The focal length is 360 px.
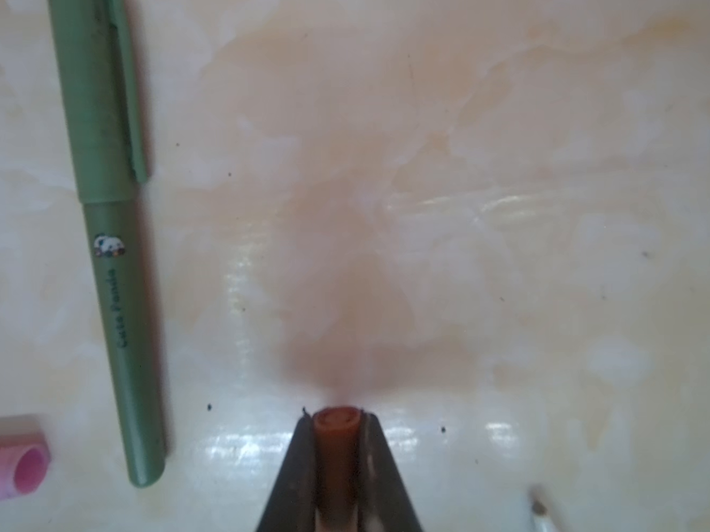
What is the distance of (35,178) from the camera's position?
0.099 metres

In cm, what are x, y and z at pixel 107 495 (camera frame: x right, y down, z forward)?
(-8.2, 7.0, 12.1)

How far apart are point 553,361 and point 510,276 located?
0.092 feet

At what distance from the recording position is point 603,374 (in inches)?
4.50

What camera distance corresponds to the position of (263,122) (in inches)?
3.80

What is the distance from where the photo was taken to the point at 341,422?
0.088 metres

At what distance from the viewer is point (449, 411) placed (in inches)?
4.57

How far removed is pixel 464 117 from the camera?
9.7cm

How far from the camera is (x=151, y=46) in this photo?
92 millimetres

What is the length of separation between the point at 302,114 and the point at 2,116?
0.088 metres

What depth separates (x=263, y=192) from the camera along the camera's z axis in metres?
0.101

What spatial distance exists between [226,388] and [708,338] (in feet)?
0.472

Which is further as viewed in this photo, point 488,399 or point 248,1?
point 488,399

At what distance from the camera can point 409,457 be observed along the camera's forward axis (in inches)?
4.70

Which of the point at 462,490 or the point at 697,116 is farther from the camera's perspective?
the point at 462,490

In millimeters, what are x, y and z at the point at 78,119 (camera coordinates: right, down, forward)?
(-71, -35, 84)

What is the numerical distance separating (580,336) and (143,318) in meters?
0.128

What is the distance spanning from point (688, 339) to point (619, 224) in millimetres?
39

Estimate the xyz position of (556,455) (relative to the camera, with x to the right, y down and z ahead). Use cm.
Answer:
(6.2, 5.4, 12.0)

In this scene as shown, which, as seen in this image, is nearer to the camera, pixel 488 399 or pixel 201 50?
pixel 201 50

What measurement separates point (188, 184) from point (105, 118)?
2.5 centimetres
